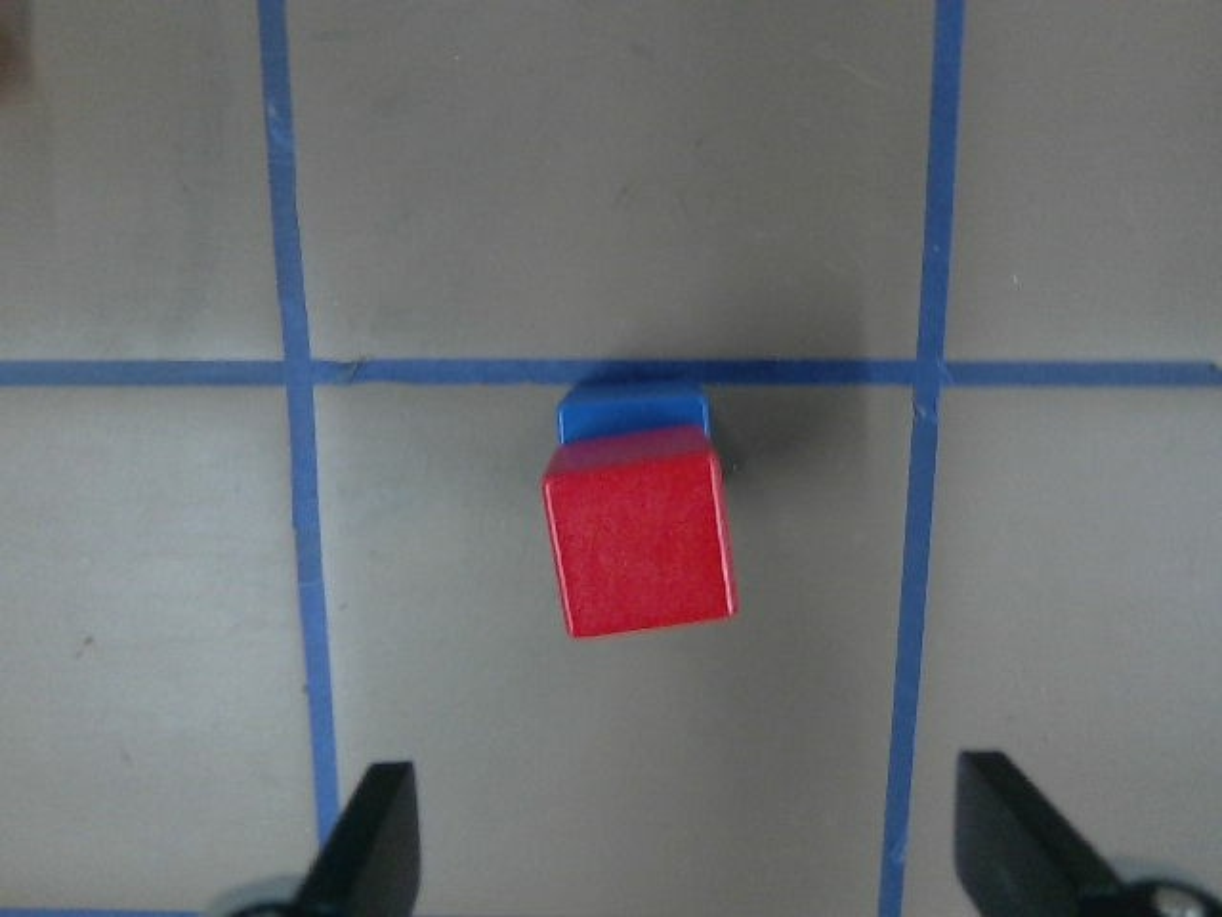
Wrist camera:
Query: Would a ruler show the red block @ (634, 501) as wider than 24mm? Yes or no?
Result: Yes
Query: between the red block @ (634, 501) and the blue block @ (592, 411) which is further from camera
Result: The blue block
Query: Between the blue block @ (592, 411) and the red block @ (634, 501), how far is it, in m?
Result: About 0.050m
